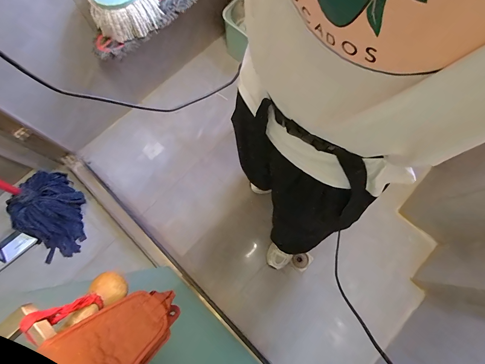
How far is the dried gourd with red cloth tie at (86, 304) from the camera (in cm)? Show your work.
Edge pixels: (24, 333), (124, 278)
True size ≈ 16.5 cm
Size in the image = √((124 − 24)² + (333 − 278)²) = 114 px
Focal length ≈ 260 px
Distance = focal length × true size / size in the image = 260 × 16.5 / 114 = 37.6 cm
